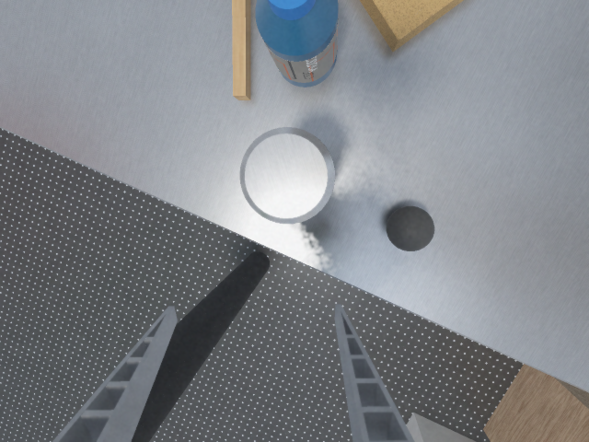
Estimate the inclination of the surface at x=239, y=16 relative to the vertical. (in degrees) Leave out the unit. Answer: 90
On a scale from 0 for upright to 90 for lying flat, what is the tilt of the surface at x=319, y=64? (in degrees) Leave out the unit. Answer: 0
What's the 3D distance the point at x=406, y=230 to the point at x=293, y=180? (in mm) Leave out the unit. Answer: 132
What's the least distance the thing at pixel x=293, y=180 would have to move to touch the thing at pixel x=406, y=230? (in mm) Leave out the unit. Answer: 57
